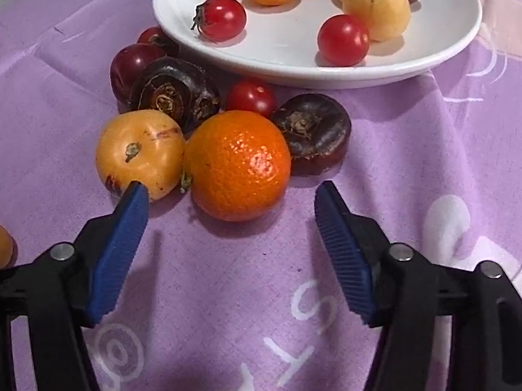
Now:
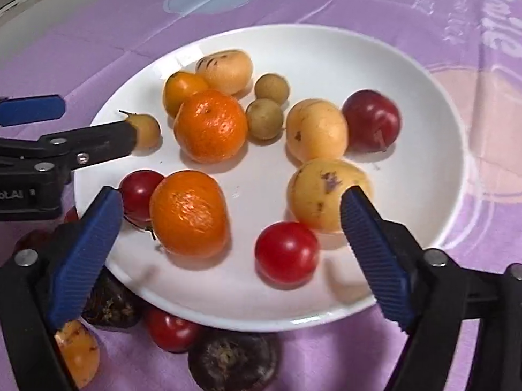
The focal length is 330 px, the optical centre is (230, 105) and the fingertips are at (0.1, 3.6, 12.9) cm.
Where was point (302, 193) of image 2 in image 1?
out of view
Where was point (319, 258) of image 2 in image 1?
[369, 48]
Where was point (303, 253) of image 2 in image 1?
[359, 35]
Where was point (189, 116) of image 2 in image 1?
out of view
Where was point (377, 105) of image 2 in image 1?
out of view
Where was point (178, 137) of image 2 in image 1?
out of view
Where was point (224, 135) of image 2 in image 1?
out of view
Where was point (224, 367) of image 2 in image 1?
[303, 131]
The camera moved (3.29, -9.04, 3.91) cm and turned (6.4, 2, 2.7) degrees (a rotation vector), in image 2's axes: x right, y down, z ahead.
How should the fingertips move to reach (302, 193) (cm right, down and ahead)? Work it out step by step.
Match in image 1: out of view, so can't triangulate
Estimated depth ≈ 14.8 cm
Right of the camera ≈ 3.3 cm
Down from the camera ≈ 4.1 cm
From the fingertips = (right, down, depth) − fingertips = (3.3, 4.1, 14.8) − (0.1, 3.6, 12.9) = (3.2, 0.5, 1.9) cm
Between the fingers? no
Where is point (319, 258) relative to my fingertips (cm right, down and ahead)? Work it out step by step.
Match in image 1: (369, 48)
Lens distortion: too large to triangulate
Estimated depth ≈ 15.7 cm
Right of the camera ≈ 4.7 cm
Down from the camera ≈ 8.1 cm
From the fingertips = (right, down, depth) − fingertips = (4.7, 8.1, 15.7) − (0.1, 3.6, 12.9) = (4.6, 4.5, 2.8) cm
Between the fingers? no
